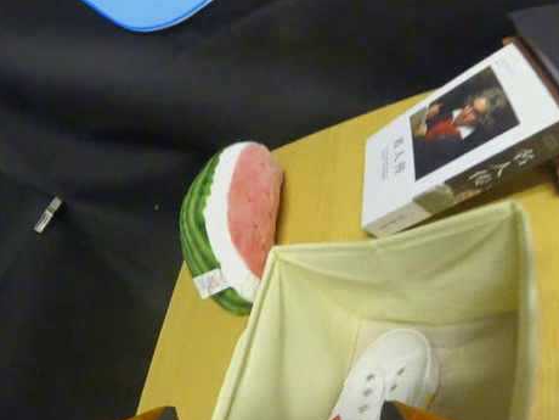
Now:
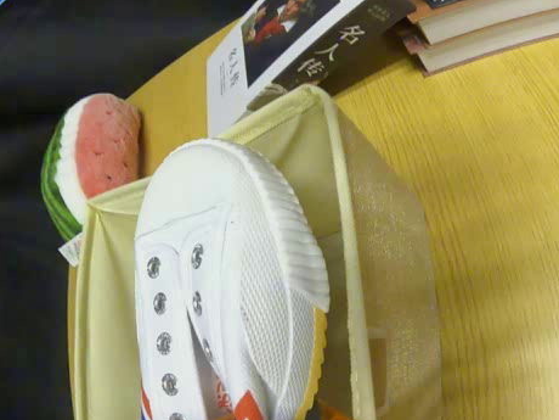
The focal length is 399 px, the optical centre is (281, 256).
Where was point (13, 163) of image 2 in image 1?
[136, 180]
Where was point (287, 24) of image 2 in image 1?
[462, 131]
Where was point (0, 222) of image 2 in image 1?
[99, 229]
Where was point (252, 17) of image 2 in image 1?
[422, 111]
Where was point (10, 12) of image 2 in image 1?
[182, 34]
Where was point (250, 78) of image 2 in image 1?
[419, 172]
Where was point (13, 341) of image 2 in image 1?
[77, 345]
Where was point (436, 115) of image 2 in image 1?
out of view
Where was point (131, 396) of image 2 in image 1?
out of view
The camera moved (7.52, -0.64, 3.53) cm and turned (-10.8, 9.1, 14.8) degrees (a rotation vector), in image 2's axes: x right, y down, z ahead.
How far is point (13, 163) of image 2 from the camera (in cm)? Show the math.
Match in image 1: (136, 180)
Lens distortion: too large to triangulate
Depth ≈ 74.9 cm
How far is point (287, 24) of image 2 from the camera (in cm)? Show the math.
Match in image 1: (462, 131)
Lens distortion: too large to triangulate
Depth ≈ 31.7 cm
